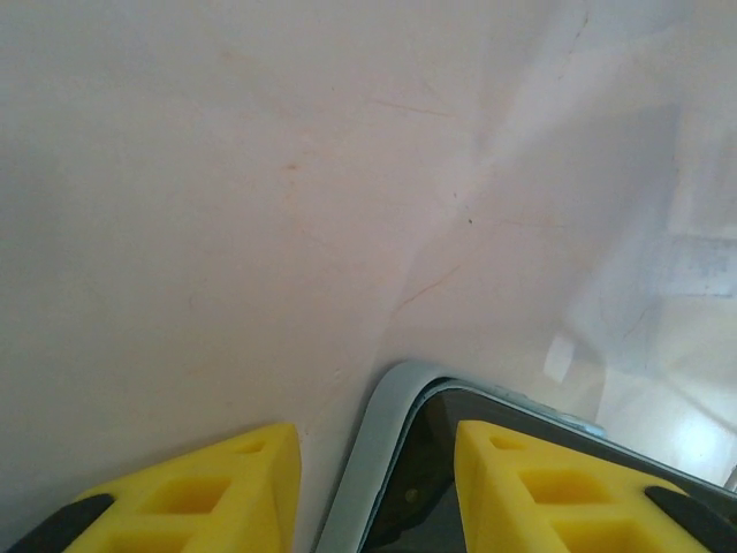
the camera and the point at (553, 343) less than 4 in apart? No
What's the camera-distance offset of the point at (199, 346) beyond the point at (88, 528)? 0.9 in
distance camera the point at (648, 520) 2.2 in
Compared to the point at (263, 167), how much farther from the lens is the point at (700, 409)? 11.1 in
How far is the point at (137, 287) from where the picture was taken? 2.8 in
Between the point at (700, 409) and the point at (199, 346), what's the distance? 16.8 in
